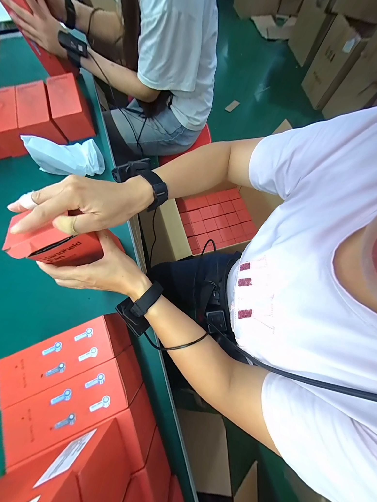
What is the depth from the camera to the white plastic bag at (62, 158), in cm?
44.1
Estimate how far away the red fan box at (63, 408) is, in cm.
28.7
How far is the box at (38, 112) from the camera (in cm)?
48.3
